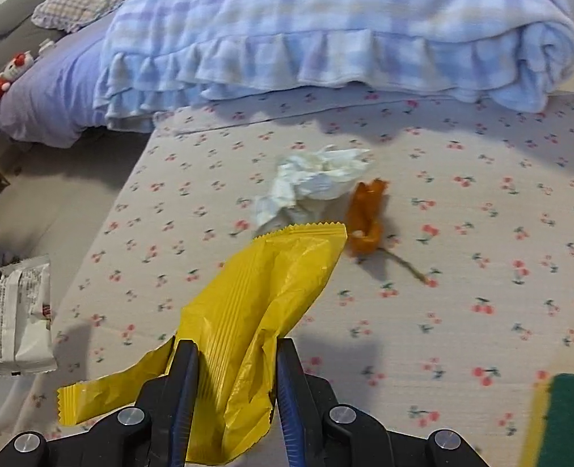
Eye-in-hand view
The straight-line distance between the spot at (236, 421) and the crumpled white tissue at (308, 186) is 16.6 cm.
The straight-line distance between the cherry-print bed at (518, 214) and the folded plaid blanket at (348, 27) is 21.5 cm.
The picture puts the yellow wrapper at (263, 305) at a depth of 12.1 cm.
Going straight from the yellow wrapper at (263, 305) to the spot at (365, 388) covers 11.4 cm.
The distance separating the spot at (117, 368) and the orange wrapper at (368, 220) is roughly 22.2 cm.
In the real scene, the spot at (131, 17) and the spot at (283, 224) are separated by 42.6 cm, point to point.
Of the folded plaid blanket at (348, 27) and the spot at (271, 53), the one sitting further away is the spot at (271, 53).
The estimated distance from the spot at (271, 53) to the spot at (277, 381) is 32.1 cm.
